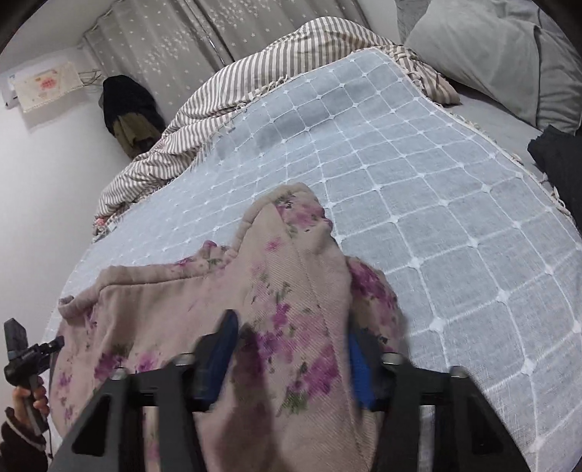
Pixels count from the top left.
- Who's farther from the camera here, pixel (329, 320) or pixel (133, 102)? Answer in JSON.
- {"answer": "pixel (133, 102)"}
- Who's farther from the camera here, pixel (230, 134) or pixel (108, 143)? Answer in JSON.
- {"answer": "pixel (108, 143)"}
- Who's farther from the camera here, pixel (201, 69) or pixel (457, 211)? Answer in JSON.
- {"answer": "pixel (201, 69)"}
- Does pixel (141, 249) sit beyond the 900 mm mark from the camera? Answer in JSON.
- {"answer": false}
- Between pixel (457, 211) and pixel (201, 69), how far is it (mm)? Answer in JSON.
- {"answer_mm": 2269}
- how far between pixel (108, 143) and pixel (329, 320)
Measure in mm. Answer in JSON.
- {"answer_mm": 2621}
